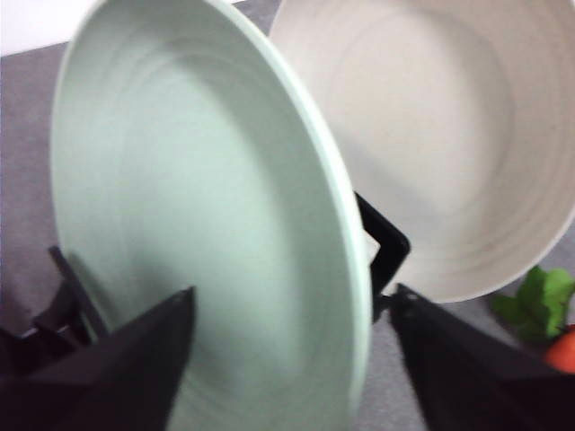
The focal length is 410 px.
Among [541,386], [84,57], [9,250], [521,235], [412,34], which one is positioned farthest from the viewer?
[9,250]

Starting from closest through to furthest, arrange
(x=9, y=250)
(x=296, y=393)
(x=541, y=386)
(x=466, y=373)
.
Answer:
(x=541, y=386)
(x=466, y=373)
(x=296, y=393)
(x=9, y=250)

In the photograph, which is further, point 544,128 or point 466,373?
point 544,128

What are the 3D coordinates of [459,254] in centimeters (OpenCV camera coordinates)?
(9.3, 2.2, 23.1)

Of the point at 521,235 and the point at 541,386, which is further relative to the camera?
the point at 521,235

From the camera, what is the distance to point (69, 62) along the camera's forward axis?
0.572ft

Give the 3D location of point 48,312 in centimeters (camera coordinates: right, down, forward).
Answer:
(-14.2, 5.6, 23.7)

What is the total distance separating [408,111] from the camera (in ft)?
0.809

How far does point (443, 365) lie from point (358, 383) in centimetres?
2.2

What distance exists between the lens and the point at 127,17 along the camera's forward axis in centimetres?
15.5

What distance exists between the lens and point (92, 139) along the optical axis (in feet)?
0.672

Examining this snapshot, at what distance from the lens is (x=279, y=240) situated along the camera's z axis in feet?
0.513

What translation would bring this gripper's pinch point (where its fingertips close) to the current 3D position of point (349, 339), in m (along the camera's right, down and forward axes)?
(0.015, 0.007, -0.022)

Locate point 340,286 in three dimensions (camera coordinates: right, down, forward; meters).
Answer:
(0.014, 0.021, 0.121)

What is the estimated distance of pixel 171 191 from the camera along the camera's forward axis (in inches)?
7.60

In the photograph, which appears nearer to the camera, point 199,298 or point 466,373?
point 466,373

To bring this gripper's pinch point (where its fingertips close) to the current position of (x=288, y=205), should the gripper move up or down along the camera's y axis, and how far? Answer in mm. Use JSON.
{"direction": "up", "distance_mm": 31}

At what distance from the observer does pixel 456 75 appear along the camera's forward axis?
0.706 ft

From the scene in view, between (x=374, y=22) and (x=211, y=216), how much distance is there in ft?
0.511

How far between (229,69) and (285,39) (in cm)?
15.0

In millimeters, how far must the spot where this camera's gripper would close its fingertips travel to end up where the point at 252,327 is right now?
49

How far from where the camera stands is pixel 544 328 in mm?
260

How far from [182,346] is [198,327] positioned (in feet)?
0.282

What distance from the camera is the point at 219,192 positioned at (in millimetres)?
174

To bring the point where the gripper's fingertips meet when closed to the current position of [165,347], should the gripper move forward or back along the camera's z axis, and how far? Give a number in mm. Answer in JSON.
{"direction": "back", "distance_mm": 27}

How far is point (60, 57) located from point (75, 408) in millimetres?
482

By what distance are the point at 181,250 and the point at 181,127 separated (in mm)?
59
